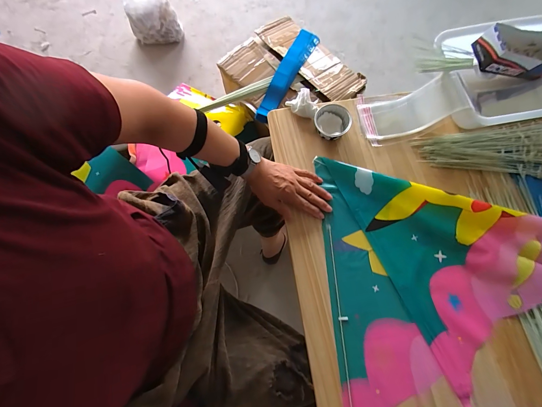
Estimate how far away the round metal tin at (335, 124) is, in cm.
62.9
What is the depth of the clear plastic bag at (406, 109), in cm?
61.9
